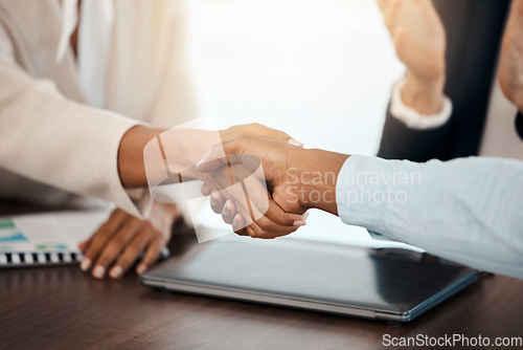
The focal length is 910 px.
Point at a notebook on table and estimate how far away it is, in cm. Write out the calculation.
Location: (313, 276)
Endpoints: (140, 276), (467, 285)
Size in pixels = √((467 − 140)² + (285 − 276)²) = 327 px
Real size ≈ 35.0 cm
Distance = focal length × real size / size in pixels = 910 × 35.0 / 327 = 97.4 cm
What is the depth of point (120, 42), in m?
1.339
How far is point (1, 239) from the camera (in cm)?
111.5
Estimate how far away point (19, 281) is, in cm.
103.0
